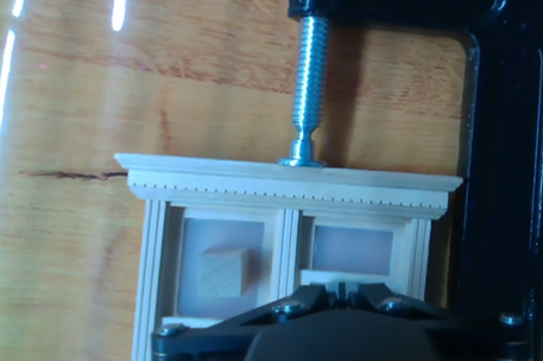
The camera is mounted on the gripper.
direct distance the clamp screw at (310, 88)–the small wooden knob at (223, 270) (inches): 4
